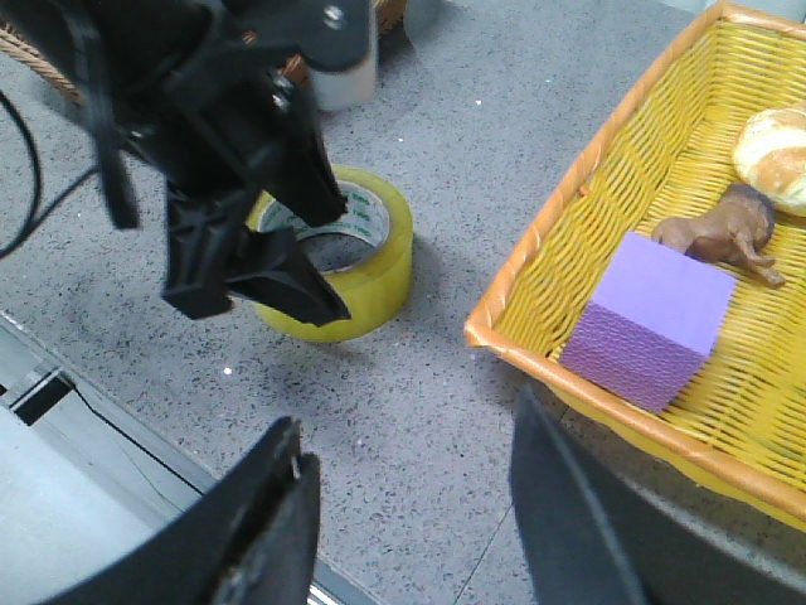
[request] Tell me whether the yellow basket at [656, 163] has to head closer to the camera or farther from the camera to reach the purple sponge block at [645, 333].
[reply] closer
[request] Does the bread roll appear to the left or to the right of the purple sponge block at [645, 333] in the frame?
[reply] right
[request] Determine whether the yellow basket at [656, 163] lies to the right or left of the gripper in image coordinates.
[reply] right
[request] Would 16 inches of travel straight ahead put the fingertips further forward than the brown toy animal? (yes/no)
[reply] yes
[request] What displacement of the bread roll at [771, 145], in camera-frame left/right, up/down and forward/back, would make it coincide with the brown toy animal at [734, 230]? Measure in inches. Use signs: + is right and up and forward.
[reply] [-1.6, -2.3, -1.2]
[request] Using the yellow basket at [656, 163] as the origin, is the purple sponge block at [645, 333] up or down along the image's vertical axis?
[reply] down
